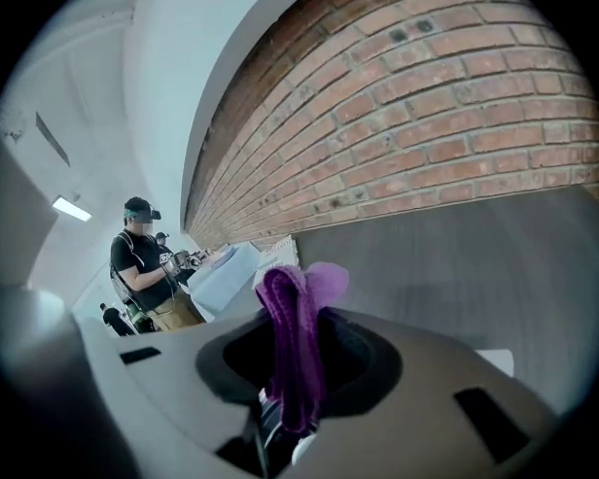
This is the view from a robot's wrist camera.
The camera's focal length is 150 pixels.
The depth at the surface at (x=221, y=234) is 152.0cm.
The depth at the surface at (x=286, y=117) is 38.9cm.
The depth at the surface at (x=295, y=258) is 48.2cm.
The depth at the surface at (x=238, y=256) is 108.3cm.
The depth at the surface at (x=335, y=246) is 46.7cm.
